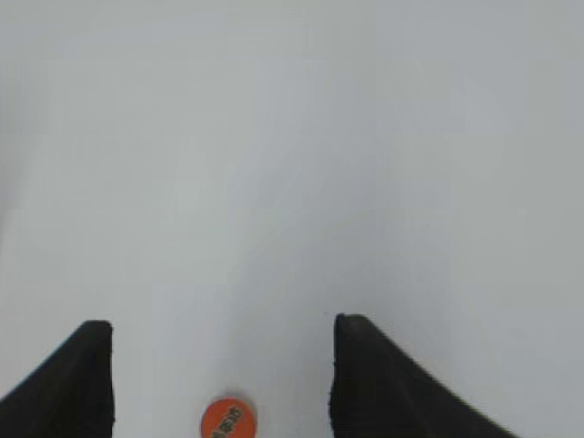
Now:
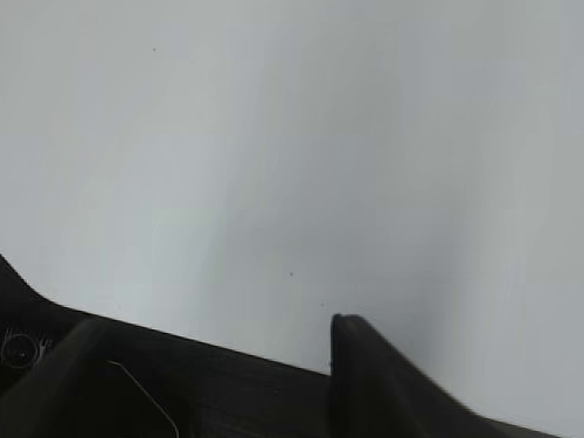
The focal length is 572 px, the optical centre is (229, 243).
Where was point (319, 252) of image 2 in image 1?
out of view
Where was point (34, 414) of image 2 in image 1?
on the gripper
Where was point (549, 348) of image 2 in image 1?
out of view
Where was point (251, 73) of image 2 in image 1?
out of view
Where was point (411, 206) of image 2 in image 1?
out of view
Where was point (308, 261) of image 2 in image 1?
out of view
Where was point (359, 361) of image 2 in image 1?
on the gripper
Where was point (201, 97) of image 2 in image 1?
out of view
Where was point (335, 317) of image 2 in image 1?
on the gripper
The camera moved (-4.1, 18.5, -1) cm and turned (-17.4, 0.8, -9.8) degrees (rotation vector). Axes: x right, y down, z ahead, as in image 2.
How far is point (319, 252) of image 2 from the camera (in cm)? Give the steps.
In image 1: out of view, so can't triangulate
Depth by eye ≈ 30.4 cm
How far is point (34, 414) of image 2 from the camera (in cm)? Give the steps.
In image 1: it moves with the camera, so can't triangulate
Depth by eye ≈ 8.2 cm
